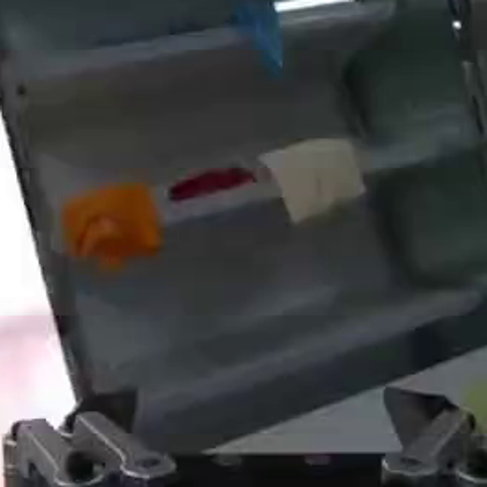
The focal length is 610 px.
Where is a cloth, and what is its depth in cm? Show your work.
Pixel: (316, 172)
Endpoints: (303, 142), (329, 209)
Apparent span = √((329 − 303)² + (209 − 142)²) = 72 px
Actual span ≈ 15.4 cm
Distance from the camera = focal length × actual span ÷ apparent span = 610 × 15.4 ÷ 72 = 130.5 cm
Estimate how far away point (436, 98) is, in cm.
138.8
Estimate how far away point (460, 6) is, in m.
1.275
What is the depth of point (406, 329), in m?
1.329
